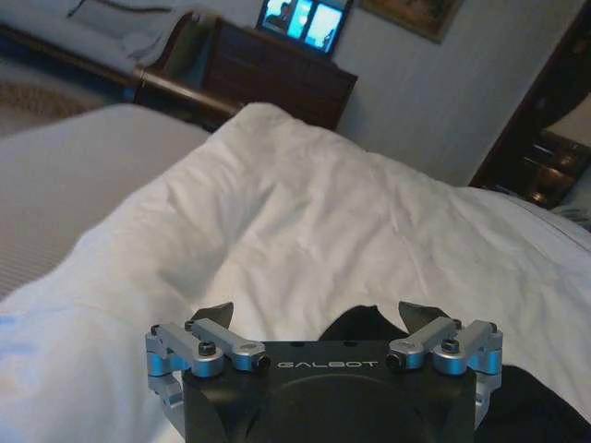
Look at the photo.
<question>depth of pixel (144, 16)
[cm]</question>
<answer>From the viewpoint of this photo, pixel (144, 16) is 303 cm away.</answer>
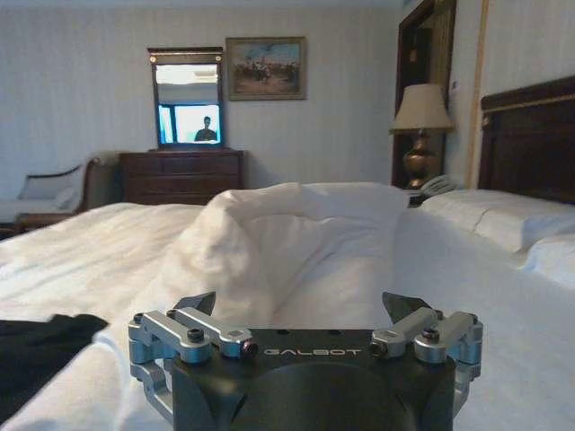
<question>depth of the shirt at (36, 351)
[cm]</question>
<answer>From the viewpoint of this photo, the shirt at (36, 351) is 51 cm away.</answer>
